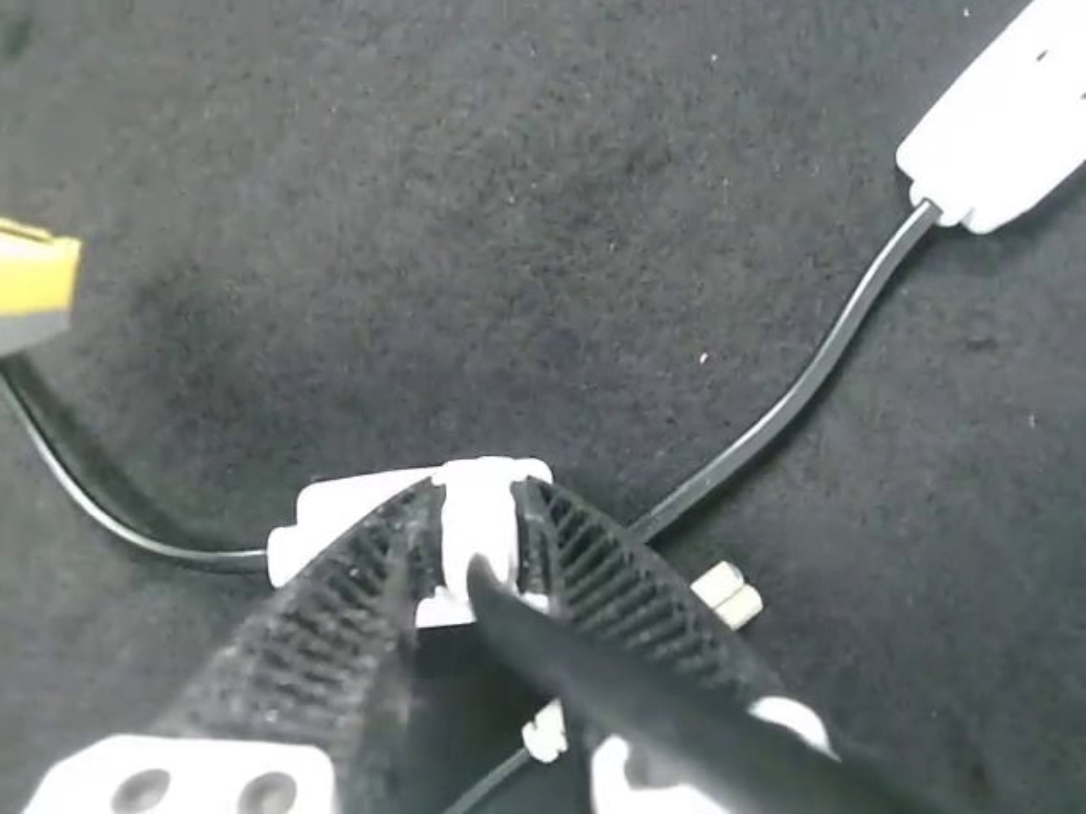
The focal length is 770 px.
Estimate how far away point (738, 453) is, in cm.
15.9
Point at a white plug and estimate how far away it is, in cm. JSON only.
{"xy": [1002, 139], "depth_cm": 14.9}
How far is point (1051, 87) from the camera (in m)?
0.15
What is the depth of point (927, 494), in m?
0.16
